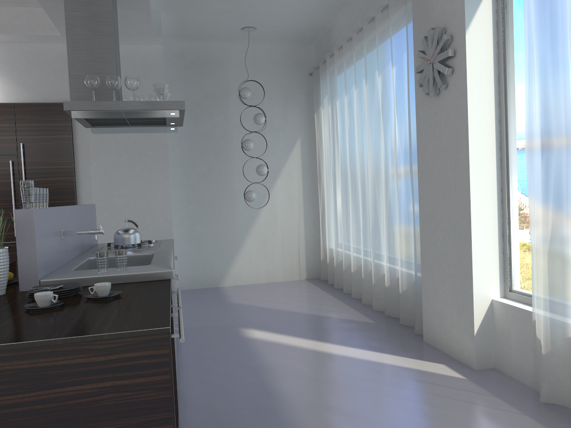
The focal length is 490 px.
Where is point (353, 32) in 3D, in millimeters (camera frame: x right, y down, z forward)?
(764, -2029, 5528)

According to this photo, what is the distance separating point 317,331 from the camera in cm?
468

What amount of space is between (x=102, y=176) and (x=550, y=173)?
4.89 meters

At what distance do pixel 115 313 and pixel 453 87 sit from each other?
2.80 m

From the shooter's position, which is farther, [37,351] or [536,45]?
[536,45]

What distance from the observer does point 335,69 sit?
20.3 ft

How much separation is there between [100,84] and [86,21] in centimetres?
58

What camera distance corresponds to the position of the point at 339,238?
21.3ft

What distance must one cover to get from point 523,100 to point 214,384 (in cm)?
286

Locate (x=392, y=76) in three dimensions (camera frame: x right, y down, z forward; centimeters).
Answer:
(101, -130, 467)

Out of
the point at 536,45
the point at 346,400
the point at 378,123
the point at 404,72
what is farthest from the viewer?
the point at 378,123

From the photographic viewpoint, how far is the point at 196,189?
23.2ft

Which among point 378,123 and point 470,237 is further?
point 378,123

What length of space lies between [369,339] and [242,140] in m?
3.84

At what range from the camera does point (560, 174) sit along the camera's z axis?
2.76 metres

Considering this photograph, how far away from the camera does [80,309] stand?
2169 millimetres

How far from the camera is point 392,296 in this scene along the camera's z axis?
497cm

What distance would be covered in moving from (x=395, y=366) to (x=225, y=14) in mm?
4492

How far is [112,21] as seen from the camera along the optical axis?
4.10m

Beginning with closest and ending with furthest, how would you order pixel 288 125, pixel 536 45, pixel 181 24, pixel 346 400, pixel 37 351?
pixel 37 351, pixel 536 45, pixel 346 400, pixel 181 24, pixel 288 125

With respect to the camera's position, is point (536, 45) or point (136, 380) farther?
point (536, 45)

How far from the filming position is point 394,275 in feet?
16.2

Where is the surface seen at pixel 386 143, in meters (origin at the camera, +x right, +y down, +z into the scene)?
(1.00, -0.70, 4.90)
